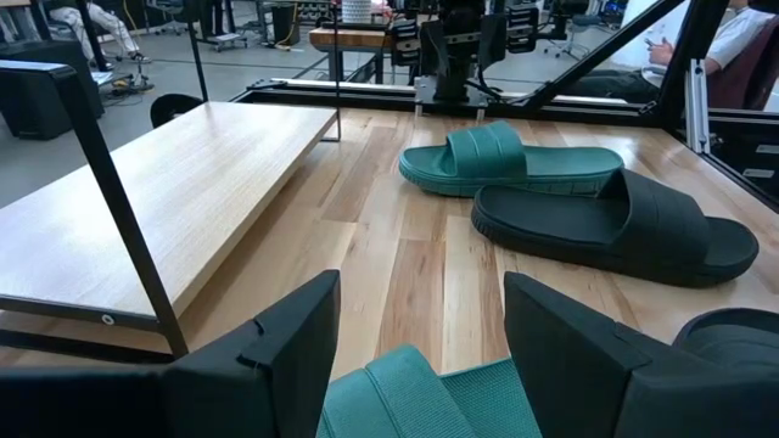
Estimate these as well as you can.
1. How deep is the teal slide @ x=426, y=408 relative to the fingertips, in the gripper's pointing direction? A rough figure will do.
~4 cm.
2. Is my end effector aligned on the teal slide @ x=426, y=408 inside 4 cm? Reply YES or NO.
NO.
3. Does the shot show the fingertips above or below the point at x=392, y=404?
Above.
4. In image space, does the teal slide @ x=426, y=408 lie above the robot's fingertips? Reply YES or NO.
NO.
